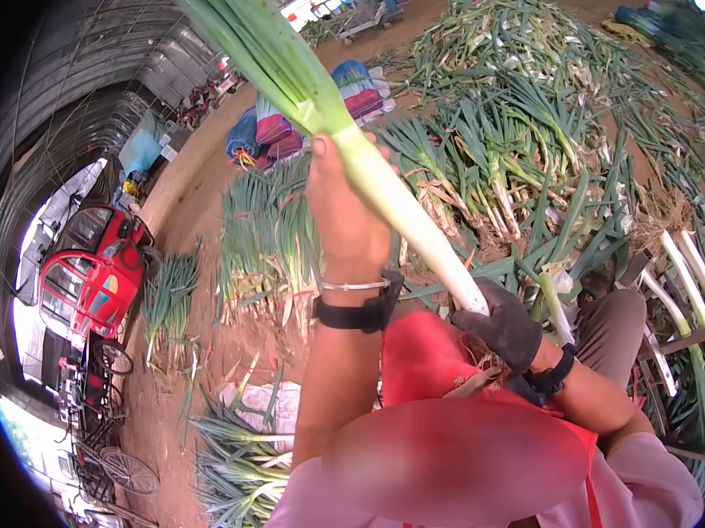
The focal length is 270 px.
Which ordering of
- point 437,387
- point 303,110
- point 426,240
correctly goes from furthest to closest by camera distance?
point 437,387, point 426,240, point 303,110

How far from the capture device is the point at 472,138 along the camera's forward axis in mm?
920

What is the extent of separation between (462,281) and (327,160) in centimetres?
18.5

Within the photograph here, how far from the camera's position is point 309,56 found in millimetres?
143

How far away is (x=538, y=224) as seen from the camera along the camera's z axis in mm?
767

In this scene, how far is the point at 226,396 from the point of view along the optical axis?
1.253m

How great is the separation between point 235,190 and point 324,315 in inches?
56.74

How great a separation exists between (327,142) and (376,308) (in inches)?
6.10

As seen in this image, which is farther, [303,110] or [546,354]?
[546,354]

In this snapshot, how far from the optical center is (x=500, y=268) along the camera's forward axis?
716mm

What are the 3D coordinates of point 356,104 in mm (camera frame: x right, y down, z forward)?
(4, -1099, 1649)

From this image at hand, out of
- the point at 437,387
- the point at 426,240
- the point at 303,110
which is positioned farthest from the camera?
the point at 437,387

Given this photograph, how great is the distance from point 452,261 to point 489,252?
2.165ft

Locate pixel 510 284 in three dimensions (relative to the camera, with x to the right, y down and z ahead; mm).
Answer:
(450, 62, 683)

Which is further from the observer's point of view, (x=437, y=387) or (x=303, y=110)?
(x=437, y=387)

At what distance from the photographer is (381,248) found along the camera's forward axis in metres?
0.248

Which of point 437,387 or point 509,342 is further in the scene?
point 437,387

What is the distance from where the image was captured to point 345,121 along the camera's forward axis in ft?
0.604

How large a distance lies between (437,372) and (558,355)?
0.681 ft

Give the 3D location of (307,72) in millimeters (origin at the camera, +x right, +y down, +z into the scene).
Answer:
(-34, -129, 149)

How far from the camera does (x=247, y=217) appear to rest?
1.337 m

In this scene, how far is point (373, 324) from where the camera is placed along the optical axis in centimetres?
25.9

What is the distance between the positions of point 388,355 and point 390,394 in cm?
7.1
